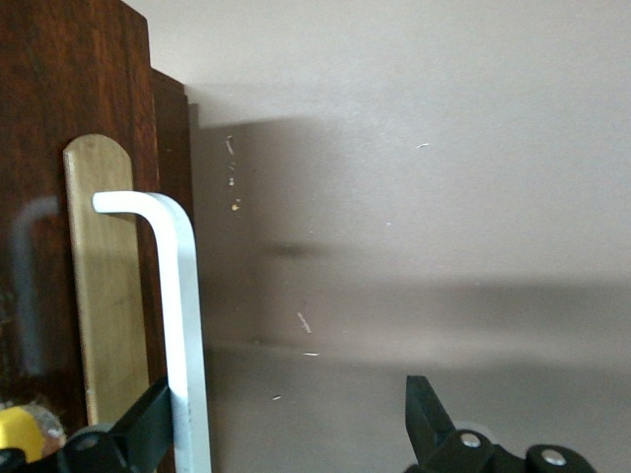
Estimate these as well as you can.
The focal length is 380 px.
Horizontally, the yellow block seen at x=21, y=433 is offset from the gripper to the left.
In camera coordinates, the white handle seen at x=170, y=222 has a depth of 13.8 cm.
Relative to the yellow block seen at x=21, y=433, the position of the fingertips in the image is higher.
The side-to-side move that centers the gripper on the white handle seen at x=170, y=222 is 4.3 cm to the left.
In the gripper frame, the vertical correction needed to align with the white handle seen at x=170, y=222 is 7.1 cm up.
